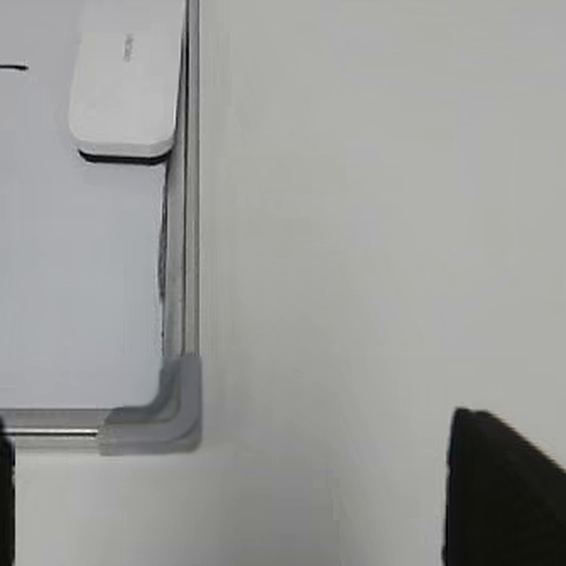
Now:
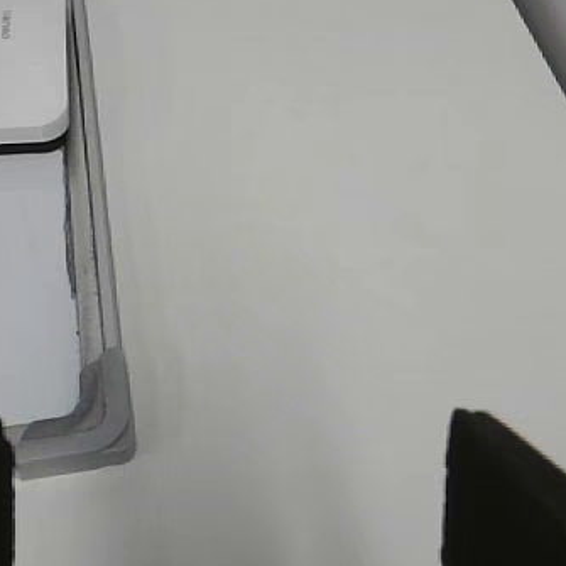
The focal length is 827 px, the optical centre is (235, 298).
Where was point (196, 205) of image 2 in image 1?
[278, 228]
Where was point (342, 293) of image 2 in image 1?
[400, 325]
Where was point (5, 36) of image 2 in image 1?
[127, 58]
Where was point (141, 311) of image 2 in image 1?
[218, 320]
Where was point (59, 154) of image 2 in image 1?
[162, 168]
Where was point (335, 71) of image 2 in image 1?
[420, 114]
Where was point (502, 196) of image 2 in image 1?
[562, 251]
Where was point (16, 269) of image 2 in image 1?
[114, 269]
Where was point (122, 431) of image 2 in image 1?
[192, 426]
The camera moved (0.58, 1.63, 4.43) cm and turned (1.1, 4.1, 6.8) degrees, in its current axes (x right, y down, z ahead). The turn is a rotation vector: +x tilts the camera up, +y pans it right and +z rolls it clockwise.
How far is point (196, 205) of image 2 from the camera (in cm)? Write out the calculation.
In image 1: (278, 228)
Lens distortion: small
With the camera's turn undone = (278, 228) rotated by (-1.1, -4.1, -6.8) degrees = (211, 243)
Shift in y = 243 - 205 = 38 px
Pixels from centre = 243 - 298 = -55 px
Depth = (focal length × move down - pixels from centre × move ahead) / shift = (827 × 1.63 - (-55) × 4.43) / 38 = (1348.01 - (-243.65)) / 38 = 1591.66 / 38 = 41.9 cm
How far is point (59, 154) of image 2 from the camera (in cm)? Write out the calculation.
In image 1: (162, 168)
Lens distortion: small
With the camera's turn undone = (162, 168) rotated by (-1.1, -4.1, -6.8) degrees = (88, 196)
Shift in y = 196 - 154 = 42 px
Pixels from centre = 196 - 298 = -102 px
Depth = (focal length × move down - pixels from centre × move ahead) / shift = (827 × 1.63 - (-102) × 4.43) / 42 = (1348.01 - (-451.86)) / 42 = 1799.87 / 42 = 42.9 cm
